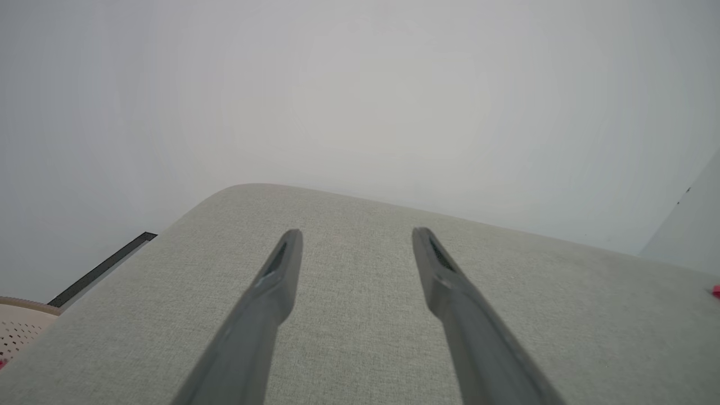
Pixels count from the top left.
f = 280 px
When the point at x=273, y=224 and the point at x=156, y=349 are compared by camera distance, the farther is the point at x=273, y=224.
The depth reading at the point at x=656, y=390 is 22.4 centimeters.
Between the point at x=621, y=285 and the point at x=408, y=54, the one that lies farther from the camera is the point at x=408, y=54.
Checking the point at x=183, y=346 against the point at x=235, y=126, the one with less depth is the point at x=183, y=346.
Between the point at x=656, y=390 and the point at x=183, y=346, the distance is 41.1 centimeters.
